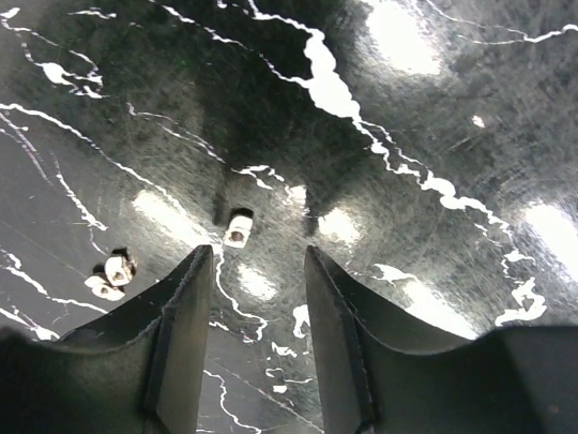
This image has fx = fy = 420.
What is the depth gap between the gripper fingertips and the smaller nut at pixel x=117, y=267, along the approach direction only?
6 millimetres along the approach axis.
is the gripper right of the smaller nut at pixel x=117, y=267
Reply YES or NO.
YES
